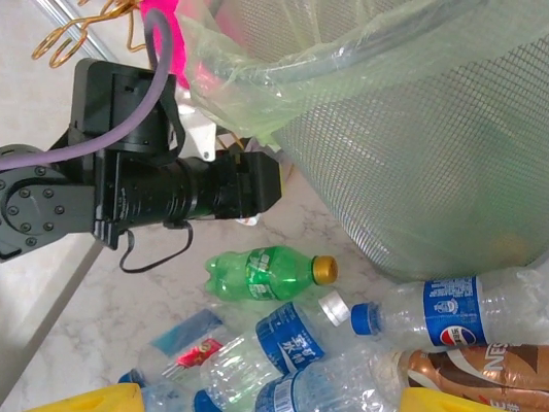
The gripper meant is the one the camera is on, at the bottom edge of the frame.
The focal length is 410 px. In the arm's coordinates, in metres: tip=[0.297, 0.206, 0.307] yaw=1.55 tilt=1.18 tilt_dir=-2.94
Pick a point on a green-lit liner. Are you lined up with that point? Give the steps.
Green-lit liner: at (248, 92)
Spot straight below the gripper: below the image
Offset right in the image ≈ -0.022 m
Offset up in the image ≈ 0.177 m
Image right, in the arm's axes = (cos(yaw), sin(yaw)) = (cos(1.55), sin(1.55)) = (0.021, 1.000)
Image up, in the arm's axes = (-sin(yaw), cos(yaw)) = (-1.000, 0.021)
Move = offset right * image right + offset up * image up = -0.022 * (0.021, 1.000) + 0.177 * (-1.000, 0.021) = (-0.177, -0.018) m
Target = tip + move = (0.297, 0.206) + (-0.177, -0.018) = (0.120, 0.188) m
Distance to move = sqrt((-0.177)^2 + (-0.018)^2) = 0.178 m
Lined up (within 0.02 m)? 0.178 >= 0.02, so no
